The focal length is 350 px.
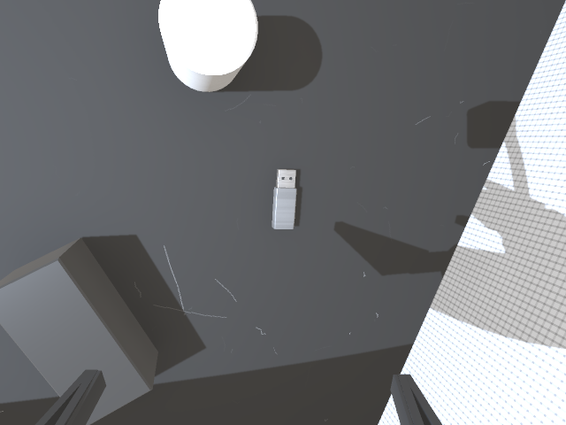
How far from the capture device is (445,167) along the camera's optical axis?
0.891 ft

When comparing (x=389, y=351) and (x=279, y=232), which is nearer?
(x=279, y=232)

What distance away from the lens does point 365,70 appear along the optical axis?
24.1 centimetres

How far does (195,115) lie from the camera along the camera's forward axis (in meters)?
0.219

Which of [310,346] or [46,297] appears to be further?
[310,346]

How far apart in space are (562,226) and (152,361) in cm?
54.5

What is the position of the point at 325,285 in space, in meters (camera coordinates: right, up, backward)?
(0.032, -0.055, -0.266)

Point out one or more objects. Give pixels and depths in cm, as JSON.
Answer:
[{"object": "cylinder", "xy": [208, 40], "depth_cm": 15.6}, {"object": "block", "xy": [77, 326], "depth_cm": 18.8}, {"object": "plug", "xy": [284, 200], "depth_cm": 23.7}]

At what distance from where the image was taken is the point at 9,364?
0.221 m

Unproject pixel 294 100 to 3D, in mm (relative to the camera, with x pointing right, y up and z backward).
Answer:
(7, 73, -233)

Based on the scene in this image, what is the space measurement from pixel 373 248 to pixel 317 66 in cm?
13.7

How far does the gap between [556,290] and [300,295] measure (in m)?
0.411

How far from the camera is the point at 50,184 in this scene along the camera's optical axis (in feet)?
0.680

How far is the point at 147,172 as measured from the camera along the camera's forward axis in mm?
219

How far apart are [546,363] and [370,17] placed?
480mm

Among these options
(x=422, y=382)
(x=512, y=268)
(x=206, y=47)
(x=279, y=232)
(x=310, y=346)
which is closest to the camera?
(x=206, y=47)

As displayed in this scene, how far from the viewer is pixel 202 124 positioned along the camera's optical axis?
0.727ft

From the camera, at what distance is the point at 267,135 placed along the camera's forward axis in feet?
0.765
